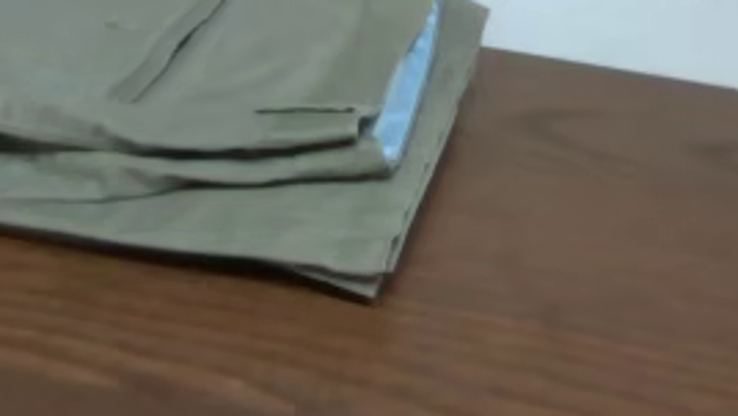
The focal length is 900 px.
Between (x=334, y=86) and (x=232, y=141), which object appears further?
(x=334, y=86)

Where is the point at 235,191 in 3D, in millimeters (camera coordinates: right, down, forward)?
(-54, -7, 378)

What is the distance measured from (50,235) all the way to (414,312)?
152 mm

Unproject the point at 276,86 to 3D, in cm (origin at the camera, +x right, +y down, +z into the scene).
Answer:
(-4.2, -5.7, 42.8)

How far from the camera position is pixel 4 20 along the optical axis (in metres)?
0.439

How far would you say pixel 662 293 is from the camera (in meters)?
0.397

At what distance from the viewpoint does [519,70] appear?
1.892ft

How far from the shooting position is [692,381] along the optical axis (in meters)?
0.352

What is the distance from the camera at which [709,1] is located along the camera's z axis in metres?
0.558

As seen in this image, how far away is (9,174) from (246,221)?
99 mm

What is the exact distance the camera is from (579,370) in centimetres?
35.1

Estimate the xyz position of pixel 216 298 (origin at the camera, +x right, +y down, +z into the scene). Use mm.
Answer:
(-60, 36, 371)

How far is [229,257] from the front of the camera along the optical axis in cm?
35.7

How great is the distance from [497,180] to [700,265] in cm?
11.2

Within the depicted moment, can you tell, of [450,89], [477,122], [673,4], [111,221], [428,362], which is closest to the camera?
[428,362]

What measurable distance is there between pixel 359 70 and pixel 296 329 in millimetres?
145

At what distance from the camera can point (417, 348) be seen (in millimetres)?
355

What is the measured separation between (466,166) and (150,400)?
21.6cm

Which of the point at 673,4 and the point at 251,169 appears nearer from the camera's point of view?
the point at 251,169

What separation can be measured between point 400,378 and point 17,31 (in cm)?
24.6

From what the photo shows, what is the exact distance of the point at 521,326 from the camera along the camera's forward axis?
371 mm

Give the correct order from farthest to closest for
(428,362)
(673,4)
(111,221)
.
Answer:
(673,4), (111,221), (428,362)

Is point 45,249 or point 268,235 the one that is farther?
point 45,249
